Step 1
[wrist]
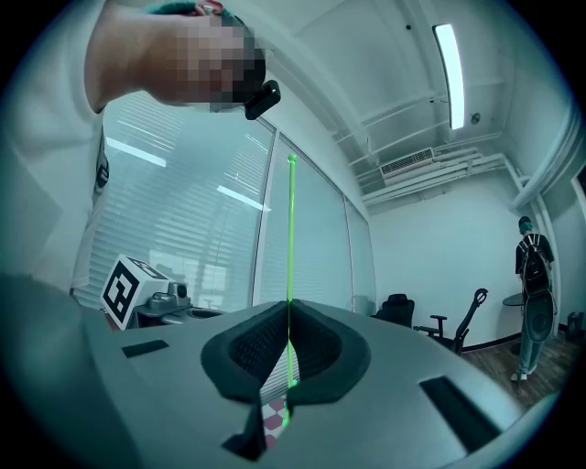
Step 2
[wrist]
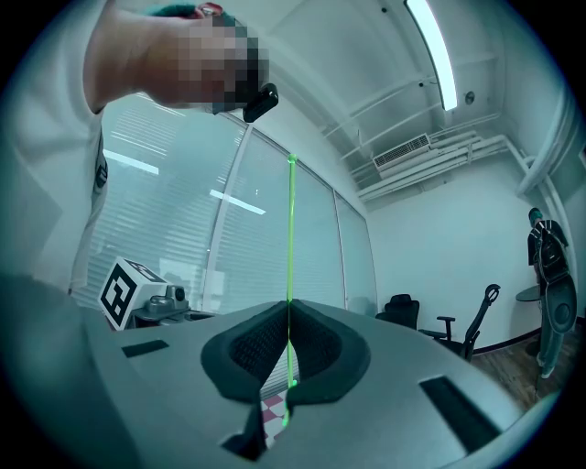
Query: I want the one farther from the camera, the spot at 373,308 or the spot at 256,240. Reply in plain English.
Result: Out of the spot at 373,308 and the spot at 256,240, the one further from the camera is the spot at 373,308.
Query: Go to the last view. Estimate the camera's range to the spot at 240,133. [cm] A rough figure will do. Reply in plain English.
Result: The distance from the camera to the spot at 240,133 is 82 cm.
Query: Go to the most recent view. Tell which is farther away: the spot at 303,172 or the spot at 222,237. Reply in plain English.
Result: For the spot at 303,172 versus the spot at 222,237, the deeper object is the spot at 303,172.
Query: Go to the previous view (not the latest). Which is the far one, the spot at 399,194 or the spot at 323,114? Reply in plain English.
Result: Ranking the spot at 399,194 and the spot at 323,114 by depth, the farther comes out as the spot at 399,194.
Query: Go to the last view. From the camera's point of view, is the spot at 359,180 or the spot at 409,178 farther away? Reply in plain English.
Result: When the spot at 409,178 and the spot at 359,180 are compared by camera distance, the farther is the spot at 359,180.
